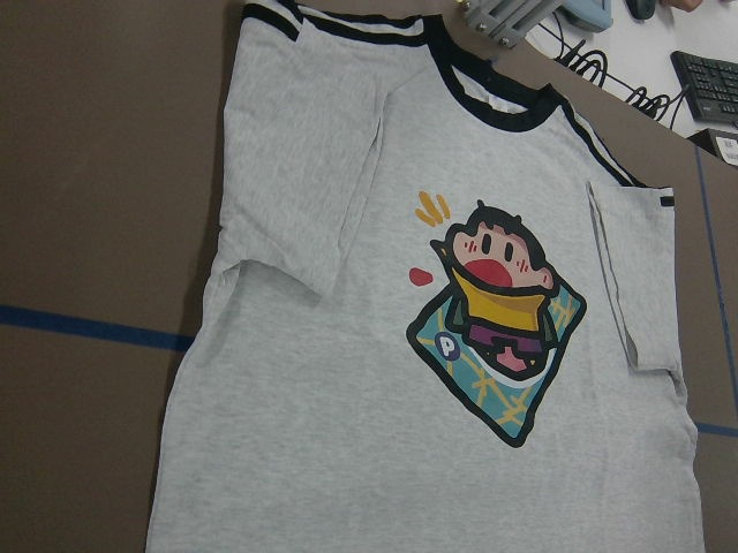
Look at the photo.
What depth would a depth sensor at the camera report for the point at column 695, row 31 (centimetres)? Roughly 116cm from the viewpoint.
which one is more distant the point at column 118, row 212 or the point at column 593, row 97 The point at column 593, row 97.
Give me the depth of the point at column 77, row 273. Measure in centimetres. Looks like 30cm.
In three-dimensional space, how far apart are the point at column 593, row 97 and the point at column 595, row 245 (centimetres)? That's roughly 21cm.
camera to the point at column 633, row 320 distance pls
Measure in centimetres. It's 56cm away.
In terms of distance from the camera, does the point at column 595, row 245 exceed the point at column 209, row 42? Yep.
